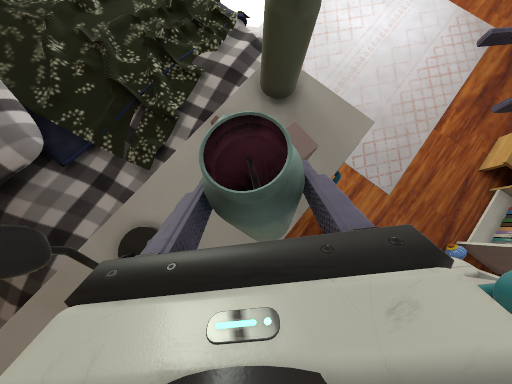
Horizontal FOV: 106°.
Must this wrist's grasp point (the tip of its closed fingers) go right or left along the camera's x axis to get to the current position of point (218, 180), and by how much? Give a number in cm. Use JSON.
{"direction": "left", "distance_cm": 3.8}

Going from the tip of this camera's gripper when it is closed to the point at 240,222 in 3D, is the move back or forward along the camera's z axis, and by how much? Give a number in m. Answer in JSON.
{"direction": "back", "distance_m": 0.064}

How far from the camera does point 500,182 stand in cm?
140.4

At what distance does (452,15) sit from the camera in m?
1.677

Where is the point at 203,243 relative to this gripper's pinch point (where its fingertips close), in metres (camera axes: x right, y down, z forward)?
(-0.106, 0.120, 0.185)

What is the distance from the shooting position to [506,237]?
1.199 metres

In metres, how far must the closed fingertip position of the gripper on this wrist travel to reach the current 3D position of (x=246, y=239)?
0.221

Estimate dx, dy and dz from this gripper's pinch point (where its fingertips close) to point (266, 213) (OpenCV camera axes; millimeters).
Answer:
(7, 31, -68)

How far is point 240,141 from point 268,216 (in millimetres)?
80

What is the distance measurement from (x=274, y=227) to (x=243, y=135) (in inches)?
3.23

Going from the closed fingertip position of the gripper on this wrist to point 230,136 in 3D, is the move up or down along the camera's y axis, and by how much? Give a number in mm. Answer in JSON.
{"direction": "up", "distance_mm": 26}

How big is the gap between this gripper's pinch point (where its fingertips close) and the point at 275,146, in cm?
4.1

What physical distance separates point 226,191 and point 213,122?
0.337 metres

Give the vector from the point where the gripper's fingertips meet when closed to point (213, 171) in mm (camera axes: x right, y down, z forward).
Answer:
(-32, 1, -64)

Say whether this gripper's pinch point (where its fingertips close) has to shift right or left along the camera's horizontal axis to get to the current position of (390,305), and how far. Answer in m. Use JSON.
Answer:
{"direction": "right", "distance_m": 0.034}

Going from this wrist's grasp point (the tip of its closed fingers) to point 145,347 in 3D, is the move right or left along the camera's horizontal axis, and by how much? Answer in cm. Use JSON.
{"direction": "left", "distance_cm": 2.8}

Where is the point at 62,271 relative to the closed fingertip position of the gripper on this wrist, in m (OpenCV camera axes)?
(-0.375, 0.170, 0.169)

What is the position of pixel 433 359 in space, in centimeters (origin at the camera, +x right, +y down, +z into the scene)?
(3.6, 3.4, 3.9)

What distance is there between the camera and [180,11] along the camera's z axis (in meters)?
0.761

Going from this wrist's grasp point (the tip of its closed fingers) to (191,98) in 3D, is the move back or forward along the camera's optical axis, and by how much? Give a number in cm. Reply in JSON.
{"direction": "forward", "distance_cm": 48.4}
